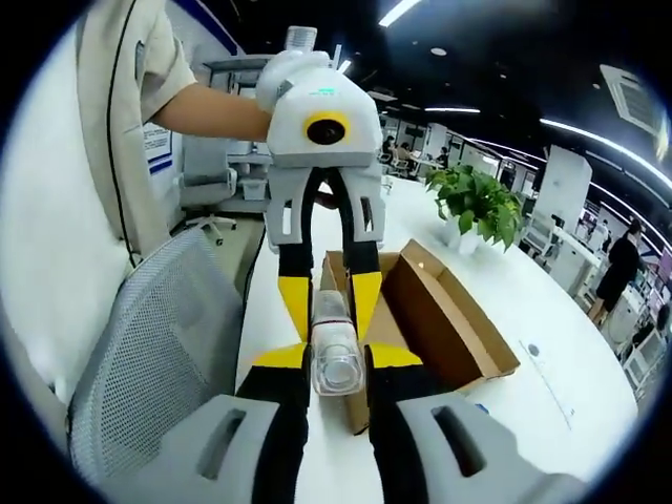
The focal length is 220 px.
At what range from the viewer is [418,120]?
17.498 ft

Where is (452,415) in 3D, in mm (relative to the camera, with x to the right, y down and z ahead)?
(34, 49, 44)

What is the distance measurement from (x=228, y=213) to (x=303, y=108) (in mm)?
2675

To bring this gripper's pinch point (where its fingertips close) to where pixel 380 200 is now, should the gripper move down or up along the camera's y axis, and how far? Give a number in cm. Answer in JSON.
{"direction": "up", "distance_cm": 9.1}

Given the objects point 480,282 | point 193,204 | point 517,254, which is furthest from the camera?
point 193,204

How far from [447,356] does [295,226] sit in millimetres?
276

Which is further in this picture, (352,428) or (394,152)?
(394,152)

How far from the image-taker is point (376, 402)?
0.063m

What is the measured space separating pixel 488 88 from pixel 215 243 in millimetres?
4961

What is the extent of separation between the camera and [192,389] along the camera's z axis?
19.7 centimetres

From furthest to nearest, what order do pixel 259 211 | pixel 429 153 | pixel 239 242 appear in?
pixel 429 153, pixel 259 211, pixel 239 242

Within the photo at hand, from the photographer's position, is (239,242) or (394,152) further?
(394,152)

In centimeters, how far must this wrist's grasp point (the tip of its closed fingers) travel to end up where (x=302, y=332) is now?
3.6

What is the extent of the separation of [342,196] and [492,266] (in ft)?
2.426

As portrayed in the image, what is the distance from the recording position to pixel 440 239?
759mm

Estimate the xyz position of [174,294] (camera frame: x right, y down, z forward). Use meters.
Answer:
(-0.213, 0.061, 0.229)

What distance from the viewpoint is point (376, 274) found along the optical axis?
148 millimetres

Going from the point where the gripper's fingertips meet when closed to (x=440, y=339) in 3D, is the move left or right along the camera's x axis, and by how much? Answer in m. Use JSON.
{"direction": "right", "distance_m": 0.144}

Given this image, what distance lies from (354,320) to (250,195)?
259.2 centimetres

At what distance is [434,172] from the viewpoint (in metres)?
0.668

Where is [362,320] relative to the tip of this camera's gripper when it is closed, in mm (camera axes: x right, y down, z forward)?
(6, -6, 16)

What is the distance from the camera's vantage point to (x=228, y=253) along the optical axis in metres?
1.792

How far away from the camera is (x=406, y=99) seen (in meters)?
4.884

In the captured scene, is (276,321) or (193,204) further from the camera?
(193,204)

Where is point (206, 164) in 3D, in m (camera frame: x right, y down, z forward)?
(-1.250, -0.801, 1.741)

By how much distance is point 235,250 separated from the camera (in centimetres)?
185.8

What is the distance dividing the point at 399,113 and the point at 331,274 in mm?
6680
